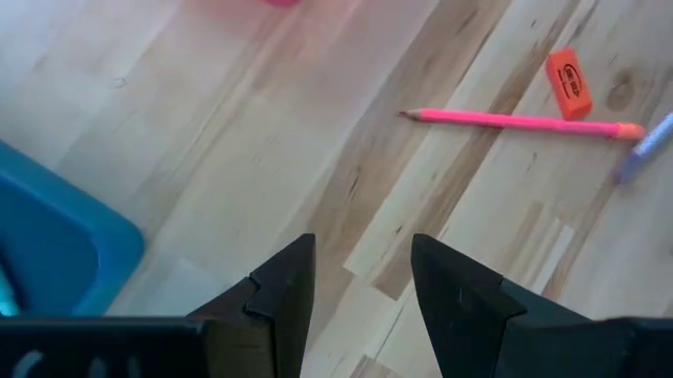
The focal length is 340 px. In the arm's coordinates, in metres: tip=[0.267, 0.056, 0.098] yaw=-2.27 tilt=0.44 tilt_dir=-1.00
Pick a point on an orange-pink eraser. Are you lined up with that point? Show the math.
Orange-pink eraser: pixel (568, 84)
Spot straight below the gripper: (331, 233)
Error right in the picture ≈ 0.175 m
Error up in the picture ≈ 0.106 m
Picture right, in the arm's axes = (cos(yaw), sin(yaw)) = (cos(-2.27), sin(-2.27)) = (-0.644, -0.765)
Picture up, in the arm's axes = (-sin(yaw), cos(yaw)) = (0.765, -0.644)
Move = error right * picture right + error up * picture up = 0.175 * (-0.644, -0.765) + 0.106 * (0.765, -0.644) = (-0.032, -0.202) m
New position = tip + move = (0.267, 0.056) + (-0.032, -0.202) = (0.235, -0.146) m
Length of the move = sqrt((-0.032)^2 + (-0.202)^2) = 0.205 m
Lined up (within 0.02 m)? 0.205 >= 0.02, so no
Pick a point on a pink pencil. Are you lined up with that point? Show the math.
Pink pencil: pixel (515, 122)
Spot straight below the gripper: (331, 233)
Error right in the picture ≈ 0.132 m
Error up in the picture ≈ 0.077 m
Picture right, in the arm's axes = (cos(yaw), sin(yaw)) = (cos(-2.27), sin(-2.27)) = (-0.644, -0.765)
Picture up, in the arm's axes = (-sin(yaw), cos(yaw)) = (0.765, -0.644)
Move = error right * picture right + error up * picture up = 0.132 * (-0.644, -0.765) + 0.077 * (0.765, -0.644) = (-0.026, -0.151) m
New position = tip + move = (0.267, 0.056) + (-0.026, -0.151) = (0.241, -0.095) m
Length of the move = sqrt((-0.026)^2 + (-0.151)^2) = 0.153 m
Lined up (within 0.02 m)? 0.153 >= 0.02, so no
